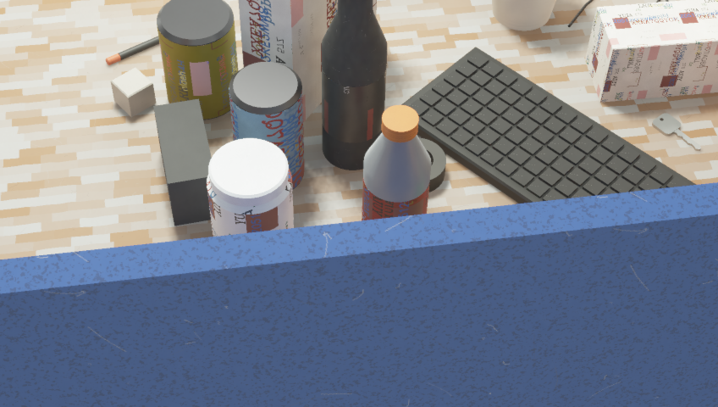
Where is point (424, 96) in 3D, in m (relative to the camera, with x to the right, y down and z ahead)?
(0.066, -0.108, 1.236)

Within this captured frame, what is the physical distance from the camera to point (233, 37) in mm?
1179

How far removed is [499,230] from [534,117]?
64.1cm

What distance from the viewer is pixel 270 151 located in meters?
1.05

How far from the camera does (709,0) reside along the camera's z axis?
4.094 feet

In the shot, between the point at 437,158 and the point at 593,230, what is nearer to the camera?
the point at 593,230

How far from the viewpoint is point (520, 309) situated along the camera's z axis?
0.64 metres

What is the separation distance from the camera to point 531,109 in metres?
1.23

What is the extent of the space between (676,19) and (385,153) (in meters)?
0.40

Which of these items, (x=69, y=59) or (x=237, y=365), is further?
(x=69, y=59)

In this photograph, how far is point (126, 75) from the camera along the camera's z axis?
4.030ft

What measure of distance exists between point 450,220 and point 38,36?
2.714ft

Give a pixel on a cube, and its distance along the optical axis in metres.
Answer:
[133, 91], 1.214 metres

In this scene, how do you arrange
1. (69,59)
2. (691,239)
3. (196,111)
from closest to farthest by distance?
(691,239) → (196,111) → (69,59)

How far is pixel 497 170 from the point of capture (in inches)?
46.41

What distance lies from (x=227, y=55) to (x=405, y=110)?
0.836ft

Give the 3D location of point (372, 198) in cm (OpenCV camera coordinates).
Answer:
(1.2, -0.4, 104.0)

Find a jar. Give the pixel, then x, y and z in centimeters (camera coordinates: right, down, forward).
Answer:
(249,188), at (-9.2, -1.2, 102.3)

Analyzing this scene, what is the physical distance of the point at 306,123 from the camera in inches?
48.53
